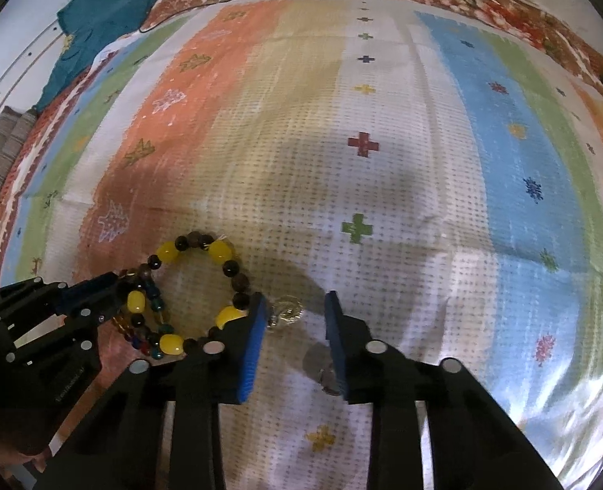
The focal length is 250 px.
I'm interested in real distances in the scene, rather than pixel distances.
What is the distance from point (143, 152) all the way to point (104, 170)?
0.171 ft

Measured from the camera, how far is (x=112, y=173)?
178 mm

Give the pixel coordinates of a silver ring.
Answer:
[330,384]

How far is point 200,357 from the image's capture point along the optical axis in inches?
2.73

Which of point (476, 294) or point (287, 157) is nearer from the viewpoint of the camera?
point (476, 294)

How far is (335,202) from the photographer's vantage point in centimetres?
13.7

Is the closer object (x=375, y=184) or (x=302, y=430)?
(x=302, y=430)

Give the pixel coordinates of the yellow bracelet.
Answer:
[195, 296]

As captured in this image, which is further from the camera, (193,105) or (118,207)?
(193,105)

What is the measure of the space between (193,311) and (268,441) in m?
0.086

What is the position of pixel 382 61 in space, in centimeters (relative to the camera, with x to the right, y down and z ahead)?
(7.5, -16.9, 17.8)

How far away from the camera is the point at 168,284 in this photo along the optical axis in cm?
14.0

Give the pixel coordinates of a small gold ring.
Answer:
(286, 310)

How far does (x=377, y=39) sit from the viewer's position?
194 millimetres

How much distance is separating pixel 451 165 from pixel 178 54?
0.339 m

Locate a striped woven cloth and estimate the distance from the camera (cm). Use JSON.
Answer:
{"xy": [381, 177], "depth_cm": 13.9}

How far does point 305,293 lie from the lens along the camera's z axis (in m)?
0.126

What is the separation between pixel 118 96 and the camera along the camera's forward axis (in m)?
0.223

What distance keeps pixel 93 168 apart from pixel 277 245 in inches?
8.77

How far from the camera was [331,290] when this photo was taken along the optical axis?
0.121m

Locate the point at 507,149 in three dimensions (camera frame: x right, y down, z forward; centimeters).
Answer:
(16.2, -7.4, 13.8)
